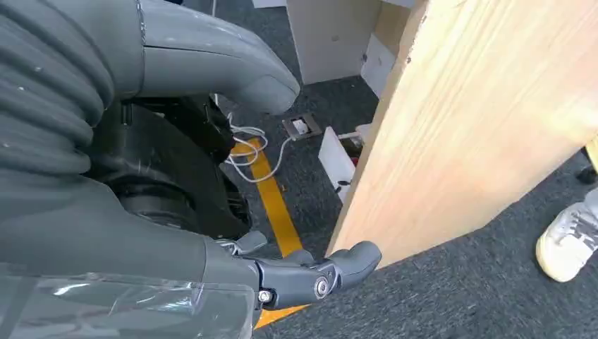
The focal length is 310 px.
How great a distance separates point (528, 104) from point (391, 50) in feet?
2.715

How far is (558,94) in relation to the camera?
403 millimetres

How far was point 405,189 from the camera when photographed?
0.460m

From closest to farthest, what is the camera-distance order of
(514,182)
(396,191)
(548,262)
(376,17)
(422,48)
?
(422,48) < (396,191) < (514,182) < (548,262) < (376,17)

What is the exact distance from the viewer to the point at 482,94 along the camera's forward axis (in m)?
0.332

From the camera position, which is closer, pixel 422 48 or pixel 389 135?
pixel 422 48

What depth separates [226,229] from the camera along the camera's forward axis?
15.84 inches

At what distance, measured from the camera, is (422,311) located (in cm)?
76.3

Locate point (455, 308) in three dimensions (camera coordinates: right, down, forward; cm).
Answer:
(40.3, 35.2, 78.0)

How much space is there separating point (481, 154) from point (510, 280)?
59.8cm

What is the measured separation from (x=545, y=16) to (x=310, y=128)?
2.816ft

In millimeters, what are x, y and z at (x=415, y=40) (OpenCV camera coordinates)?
(89, -101, 235)

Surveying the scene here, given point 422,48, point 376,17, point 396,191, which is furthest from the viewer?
point 376,17

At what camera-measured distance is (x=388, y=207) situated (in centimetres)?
49.2

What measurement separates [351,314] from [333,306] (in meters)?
0.045

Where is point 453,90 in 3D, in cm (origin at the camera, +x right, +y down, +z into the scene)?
(15.6, -8.2, 30.7)

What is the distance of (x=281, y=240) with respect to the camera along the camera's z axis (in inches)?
32.88

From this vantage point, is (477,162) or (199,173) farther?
(477,162)

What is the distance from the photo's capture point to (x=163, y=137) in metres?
0.328

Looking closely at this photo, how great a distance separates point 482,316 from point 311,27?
102.7 cm

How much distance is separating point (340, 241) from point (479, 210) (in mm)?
429

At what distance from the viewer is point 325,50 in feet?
3.872

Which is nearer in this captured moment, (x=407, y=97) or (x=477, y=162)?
(x=407, y=97)
